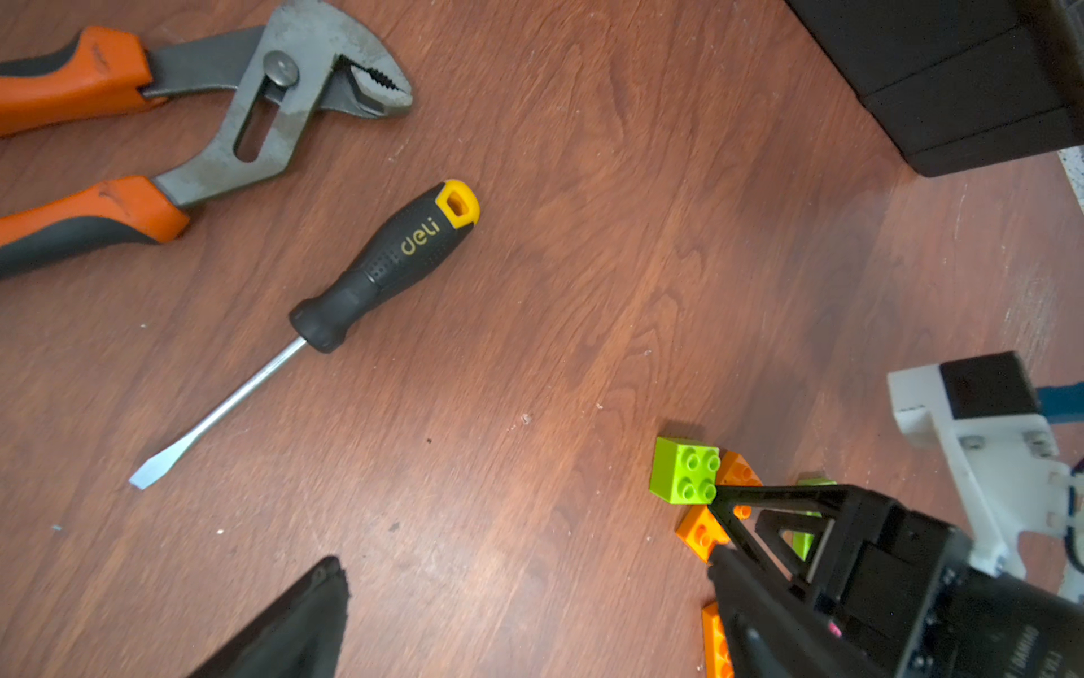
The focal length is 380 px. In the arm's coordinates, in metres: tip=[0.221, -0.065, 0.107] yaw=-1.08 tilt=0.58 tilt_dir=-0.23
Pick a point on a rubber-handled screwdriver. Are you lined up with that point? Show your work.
Rubber-handled screwdriver: pixel (375, 264)
Spot straight below the gripper: (452, 444)
Gap right in the picture ≈ -0.034 m
Gap up in the picture ≈ 0.078 m
Picture right, in the arm's axes = (cos(yaw), sin(yaw)) = (cos(-1.08), sin(-1.08)) = (0.471, -0.882)
Picture up, in the arm's axes = (-sin(yaw), cos(yaw)) = (0.882, 0.471)
Move = gap right × picture right + gap up × picture up = -0.034 × (0.471, -0.882) + 0.078 × (0.882, 0.471) = (0.053, 0.067) m
Target = tip + move = (0.221, -0.065) + (0.053, 0.067) = (0.274, 0.002) m
Length of the move = √(0.053² + 0.067²) = 0.085 m
Lined up (within 0.02 m)? 0.085 ≥ 0.02, so no
